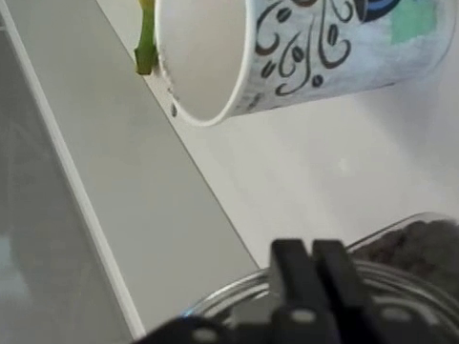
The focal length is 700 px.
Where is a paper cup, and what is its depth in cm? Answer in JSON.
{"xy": [302, 16], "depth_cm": 27.3}
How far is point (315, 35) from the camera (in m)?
0.28
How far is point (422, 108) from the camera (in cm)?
34.3
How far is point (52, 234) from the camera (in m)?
0.52
